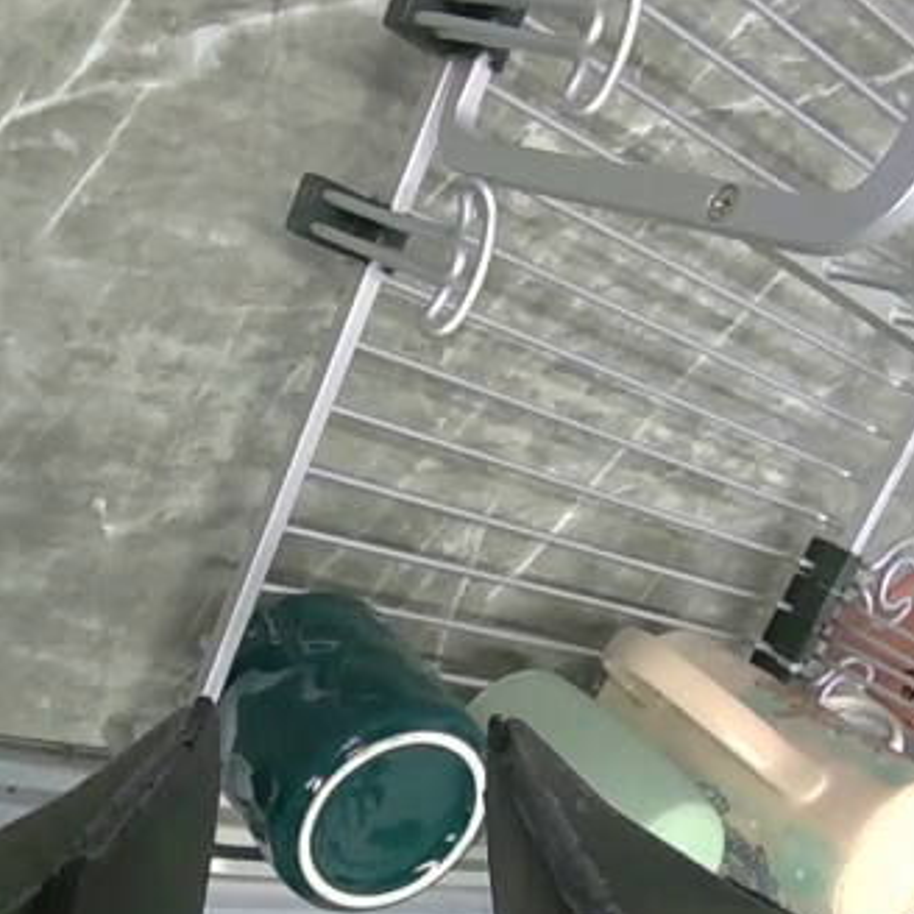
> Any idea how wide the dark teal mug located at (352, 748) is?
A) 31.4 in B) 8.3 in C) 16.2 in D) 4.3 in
D
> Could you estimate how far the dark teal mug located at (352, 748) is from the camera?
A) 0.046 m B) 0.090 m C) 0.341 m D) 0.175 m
C
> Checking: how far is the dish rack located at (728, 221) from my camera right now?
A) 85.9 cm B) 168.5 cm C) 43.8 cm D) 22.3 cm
D
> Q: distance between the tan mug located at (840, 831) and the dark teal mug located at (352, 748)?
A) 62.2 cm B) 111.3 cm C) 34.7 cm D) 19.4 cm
D
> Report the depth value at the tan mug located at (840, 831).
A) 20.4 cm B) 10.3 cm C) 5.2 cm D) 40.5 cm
D
